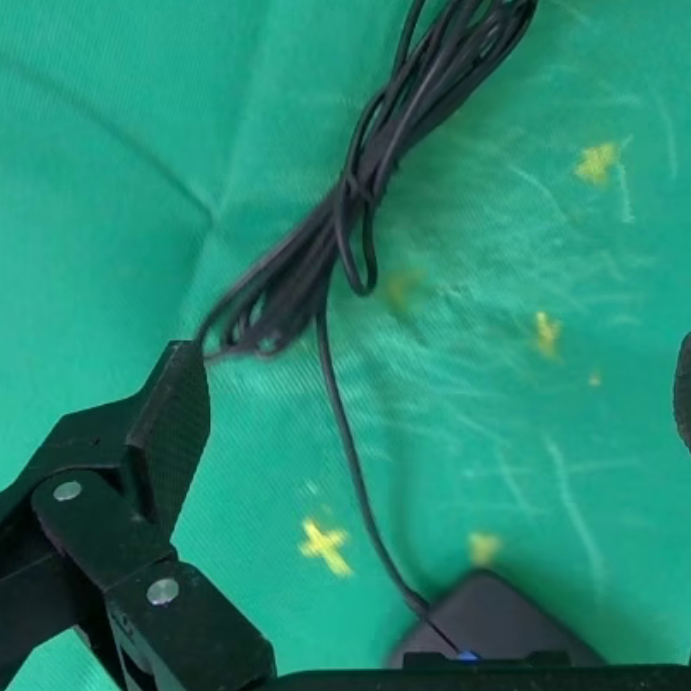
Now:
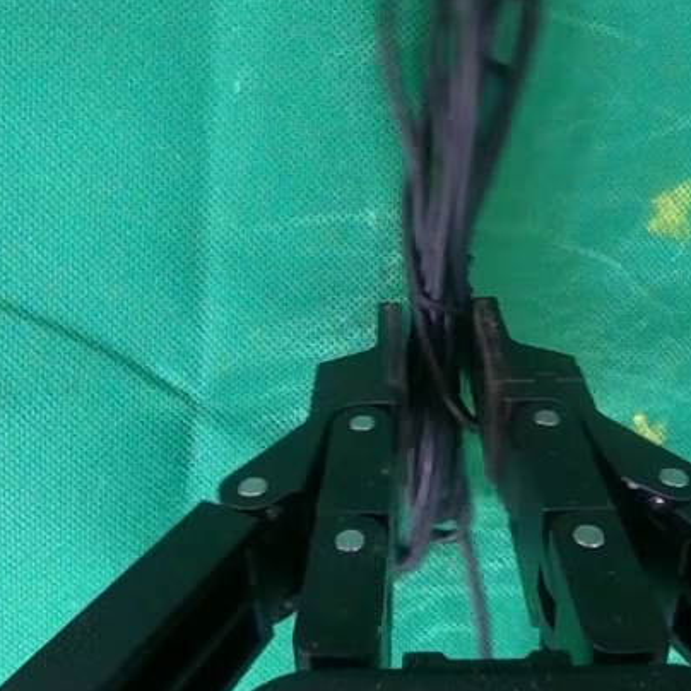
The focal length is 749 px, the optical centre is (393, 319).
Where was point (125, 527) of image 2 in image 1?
[136, 309]
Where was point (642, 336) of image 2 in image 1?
[555, 252]
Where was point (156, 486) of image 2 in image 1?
[168, 281]
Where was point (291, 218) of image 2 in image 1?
[319, 93]
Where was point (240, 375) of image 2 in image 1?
[253, 207]
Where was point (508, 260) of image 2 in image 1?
[471, 169]
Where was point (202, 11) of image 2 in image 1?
out of view
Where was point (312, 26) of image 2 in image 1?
out of view
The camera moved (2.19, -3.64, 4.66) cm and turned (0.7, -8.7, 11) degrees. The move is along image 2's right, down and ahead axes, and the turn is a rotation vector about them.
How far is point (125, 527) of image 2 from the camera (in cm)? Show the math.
In image 1: (136, 309)
Lens distortion: small
Corrected for the turn = (136, 309) rotated by (-0.7, 8.7, -11) degrees = (261, 355)
Shift in y = 355 − 527 = -172 px
Pixels from centre = 355 − 319 = 36 px
Depth = (focal length × move down − pixels from centre × move ahead) / shift = (749 × (-3.64) − 36 × 4.66) / (-172) = (-2726.36 − 167.76) / (-172) = -2894.12 / (-172) = 16.8 cm
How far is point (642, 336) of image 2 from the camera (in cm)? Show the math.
In image 1: (555, 252)
Lens distortion: small
Corrected for the turn = (555, 252) rotated by (-0.7, 8.7, -11) degrees = (662, 216)
Shift in y = 216 − 336 = -120 px
Pixels from centre = 216 − 319 = -103 px
Depth = (focal length × move down − pixels from centre × move ahead) / shift = (749 × (-3.64) − (-103) × 4.66) / (-120) = (-2726.36 − (-479.98)) / (-120) = -2246.38 / (-120) = 18.7 cm
